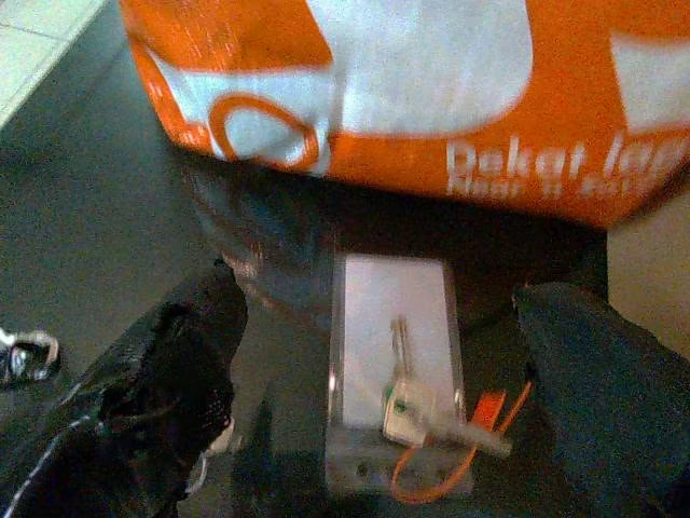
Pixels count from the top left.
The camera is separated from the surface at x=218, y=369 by 8.1 centimetres.
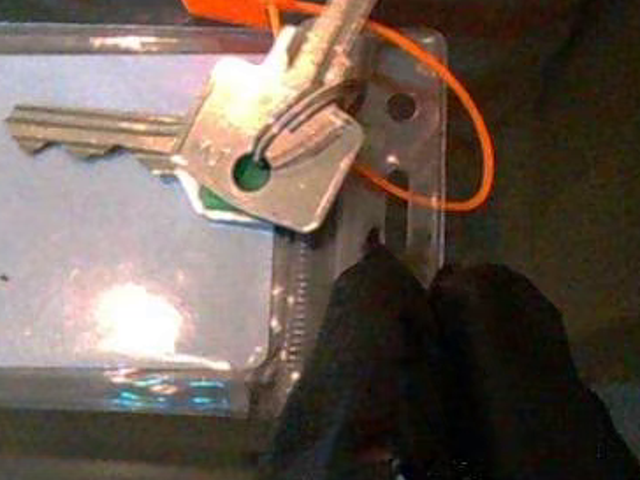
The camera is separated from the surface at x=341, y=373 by 6.9 centimetres.
